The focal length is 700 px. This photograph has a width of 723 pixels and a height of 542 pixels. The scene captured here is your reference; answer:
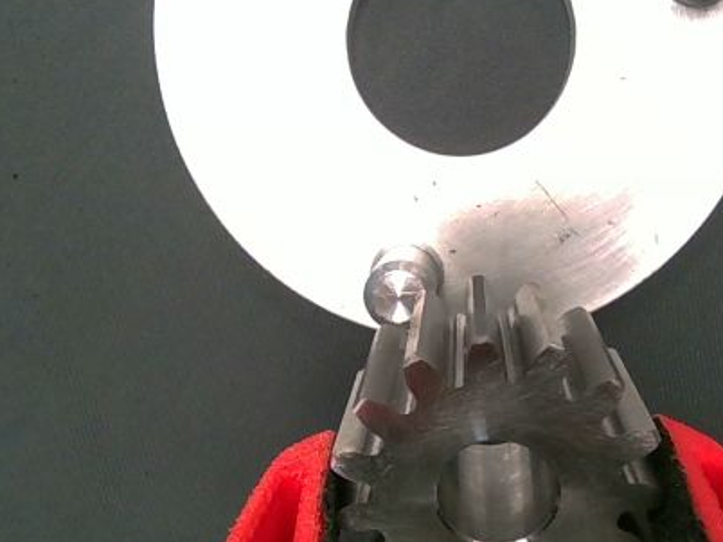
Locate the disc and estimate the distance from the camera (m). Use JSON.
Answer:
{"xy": [268, 54], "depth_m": 0.161}

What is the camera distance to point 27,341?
186 millimetres

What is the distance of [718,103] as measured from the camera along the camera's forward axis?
5.82 inches

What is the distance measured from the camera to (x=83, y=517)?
192 millimetres

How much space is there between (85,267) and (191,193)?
0.111ft

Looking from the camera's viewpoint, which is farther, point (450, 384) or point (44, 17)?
point (44, 17)

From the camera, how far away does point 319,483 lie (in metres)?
0.080

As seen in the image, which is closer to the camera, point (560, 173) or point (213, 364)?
point (560, 173)

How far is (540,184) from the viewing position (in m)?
0.157

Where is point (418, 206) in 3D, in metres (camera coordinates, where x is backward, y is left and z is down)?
(-0.162, -0.013, -0.015)

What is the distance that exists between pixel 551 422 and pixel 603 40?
104 mm

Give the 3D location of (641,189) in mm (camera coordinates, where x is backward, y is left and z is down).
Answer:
(-153, -64, -19)

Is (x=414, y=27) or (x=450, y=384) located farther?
(x=414, y=27)

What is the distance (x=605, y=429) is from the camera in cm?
7.8

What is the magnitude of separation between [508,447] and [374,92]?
0.098m

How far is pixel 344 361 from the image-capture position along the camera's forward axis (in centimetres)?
17.5

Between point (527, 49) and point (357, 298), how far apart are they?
0.070m

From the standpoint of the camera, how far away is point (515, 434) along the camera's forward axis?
0.080m
